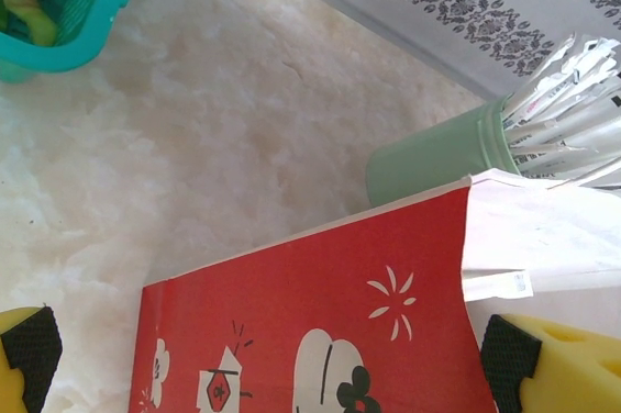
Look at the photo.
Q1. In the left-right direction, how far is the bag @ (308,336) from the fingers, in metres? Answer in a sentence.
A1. The horizontal offset in the image from the tool tip to the bag @ (308,336) is 0.013 metres right.

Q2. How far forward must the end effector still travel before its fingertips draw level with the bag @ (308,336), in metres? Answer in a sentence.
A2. Only counting the approach direction, the bag @ (308,336) is forward of the fingertip plane by 0.043 metres.

